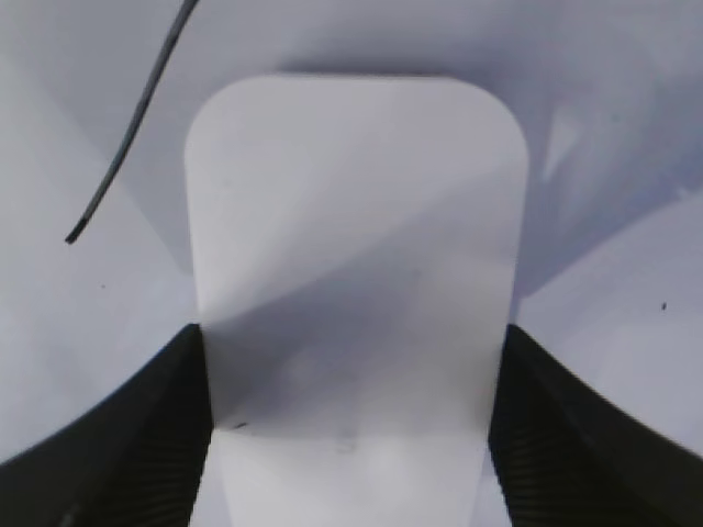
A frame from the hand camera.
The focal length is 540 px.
Is the point at (4, 305) more remote from the camera than the point at (264, 43)? (Y/N)
Y

From where this photo was taken, how far away is the point at (489, 144) (cm)?
roughly 9.6 centimeters

Between the point at (489, 144) and the point at (165, 395), how far is it (cm)?
roughly 6.9 centimeters

Is the point at (164, 468) more than 10 centimeters from where the picture was taken? (Y/N)
N

Length of the straight line joining the point at (264, 43) and the point at (4, 305) (cm)?
roughly 10.0 centimeters

Estimate the depth separation of the point at (548, 332) relative to the point at (165, 395). Answer in cm.
roughly 5.8 centimeters

